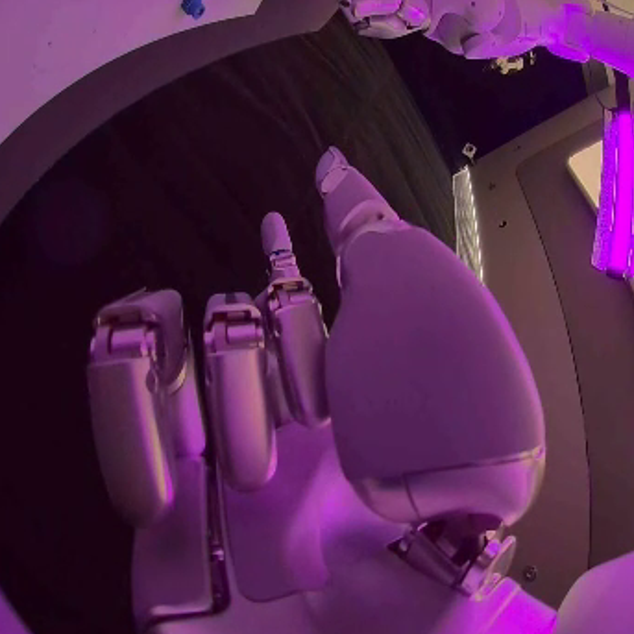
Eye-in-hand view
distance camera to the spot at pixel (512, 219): 62 in
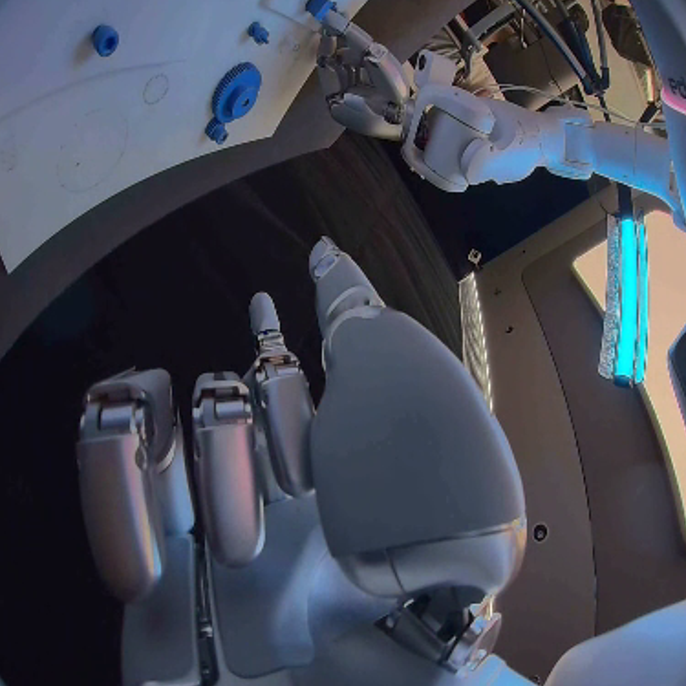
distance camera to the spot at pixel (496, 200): 88 in
